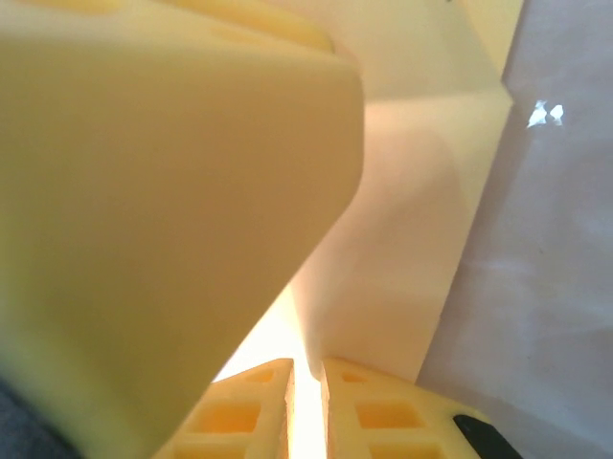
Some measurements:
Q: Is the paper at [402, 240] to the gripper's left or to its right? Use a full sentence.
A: For alignment with the paper at [402, 240], the direction of travel is right.
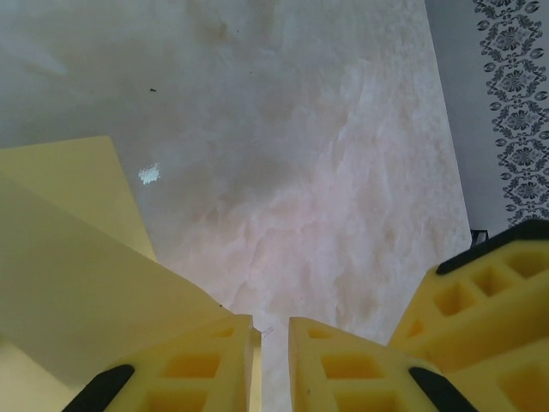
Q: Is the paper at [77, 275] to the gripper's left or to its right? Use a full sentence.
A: For alignment with the paper at [77, 275], the direction of travel is left.
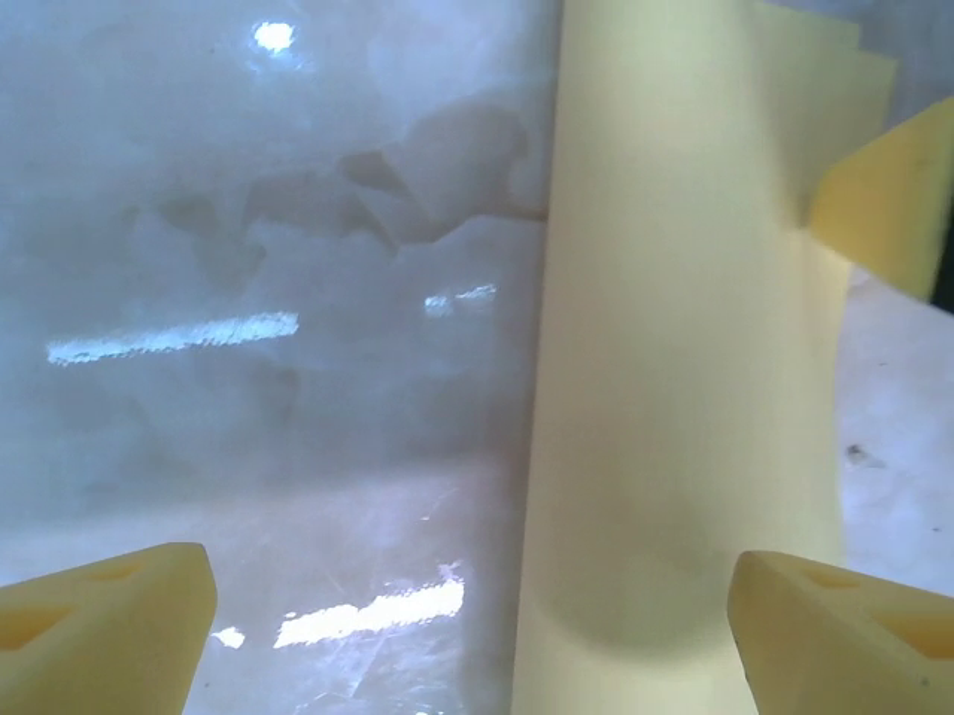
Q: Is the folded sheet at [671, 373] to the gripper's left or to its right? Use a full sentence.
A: For alignment with the folded sheet at [671, 373], the direction of travel is right.
